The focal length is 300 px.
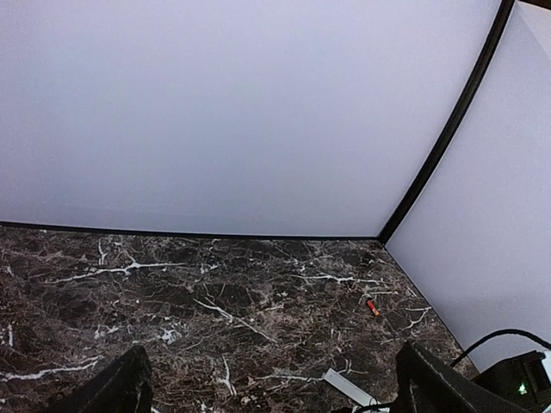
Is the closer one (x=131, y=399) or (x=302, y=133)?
(x=131, y=399)

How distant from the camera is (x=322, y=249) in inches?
30.83

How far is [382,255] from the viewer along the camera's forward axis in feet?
2.86

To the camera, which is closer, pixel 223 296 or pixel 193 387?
pixel 193 387

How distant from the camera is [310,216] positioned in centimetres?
79.7

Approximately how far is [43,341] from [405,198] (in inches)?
40.16

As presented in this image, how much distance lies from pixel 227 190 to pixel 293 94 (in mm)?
250

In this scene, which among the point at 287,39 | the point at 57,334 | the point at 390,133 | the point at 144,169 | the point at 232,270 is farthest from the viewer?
the point at 390,133

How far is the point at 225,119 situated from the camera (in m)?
0.55

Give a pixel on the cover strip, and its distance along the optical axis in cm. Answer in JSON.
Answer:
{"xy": [344, 384], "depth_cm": 45.7}

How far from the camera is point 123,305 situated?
44.1cm

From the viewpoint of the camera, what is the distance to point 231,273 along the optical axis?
1.968 feet

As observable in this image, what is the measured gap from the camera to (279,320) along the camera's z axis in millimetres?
540

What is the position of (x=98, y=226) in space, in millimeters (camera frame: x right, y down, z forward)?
(-371, 42, 574)

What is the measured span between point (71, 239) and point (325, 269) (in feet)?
1.93

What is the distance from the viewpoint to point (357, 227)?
91.8 centimetres

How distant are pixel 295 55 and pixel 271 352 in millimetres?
547

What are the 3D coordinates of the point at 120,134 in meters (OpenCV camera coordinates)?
(-0.270, -0.133, 0.481)
